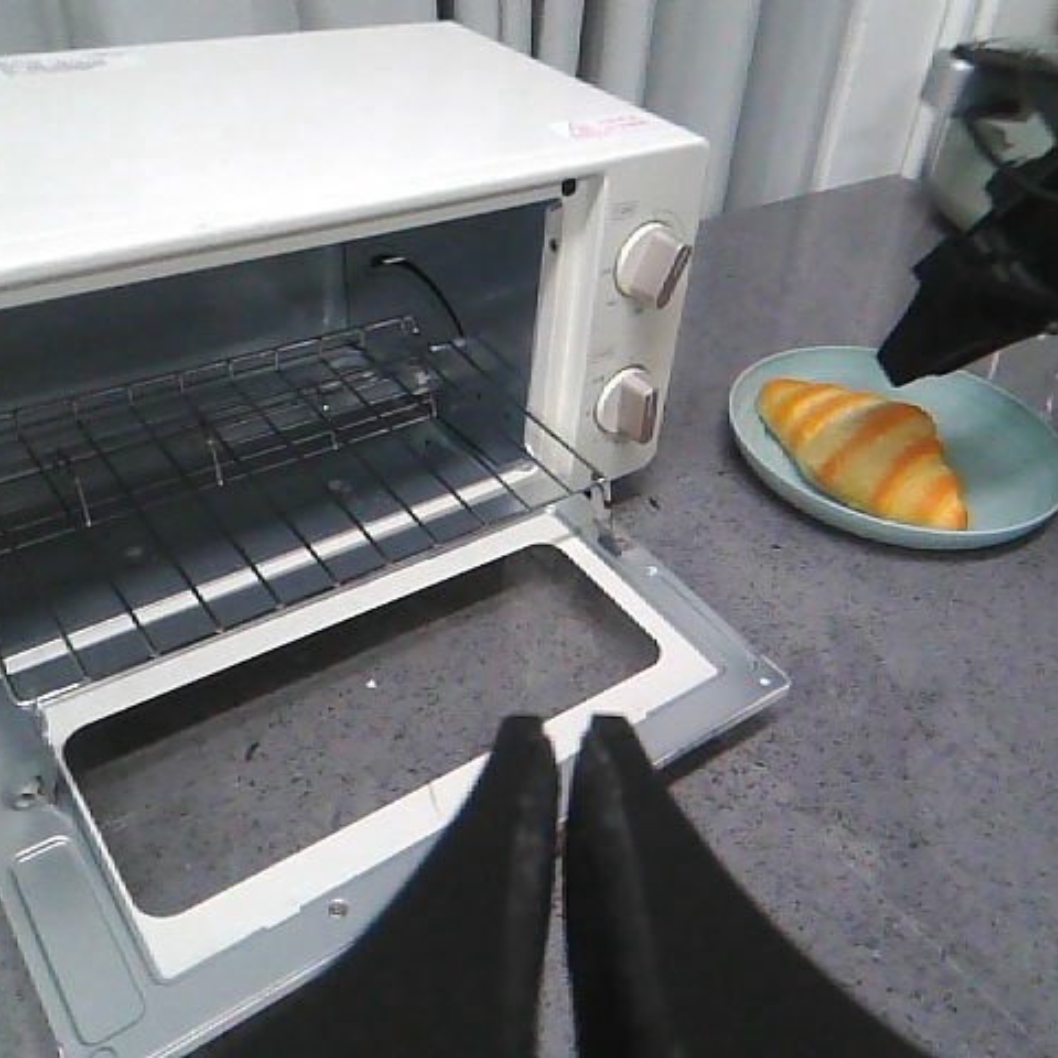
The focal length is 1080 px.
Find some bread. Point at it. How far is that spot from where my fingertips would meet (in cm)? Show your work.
Where the fingertips would meet: pixel (566, 794), depth: about 11.6 cm
Bread: pixel (869, 450), depth: about 59.8 cm
Ahead = object depth - fingertip depth = 59.8 - 11.6 = 48.2 cm
Right of the fingertips: about 16.5 cm
Down from the fingertips: about -5.2 cm
Straight-line distance = sqrt(ahead^2 + right^2 + down^2) = sqrt(48.2^2 + 16.5^2 + (-5.2)^2) = 51.2 cm
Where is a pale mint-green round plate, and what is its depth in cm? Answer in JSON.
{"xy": [1006, 452], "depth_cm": 67.0}
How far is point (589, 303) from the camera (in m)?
0.47
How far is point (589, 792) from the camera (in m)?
0.09
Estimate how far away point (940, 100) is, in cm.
51.1
